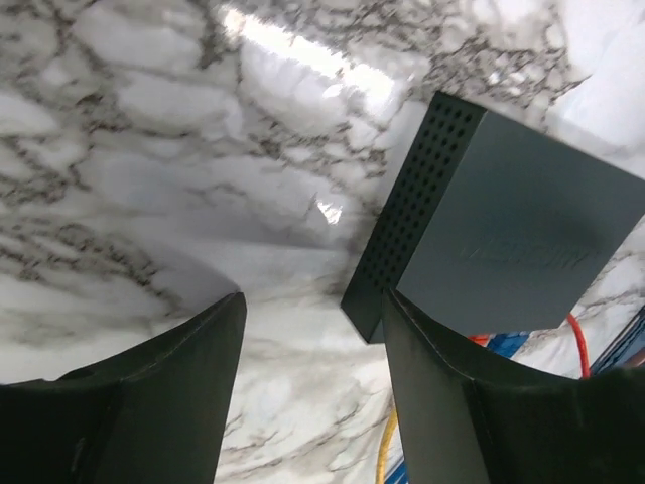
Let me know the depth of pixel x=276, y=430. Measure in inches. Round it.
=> I'd say 8 in.
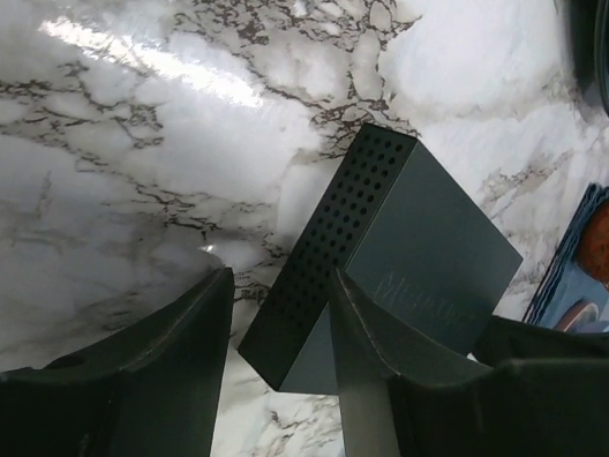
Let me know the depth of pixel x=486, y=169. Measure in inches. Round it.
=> I'd say 10 in.
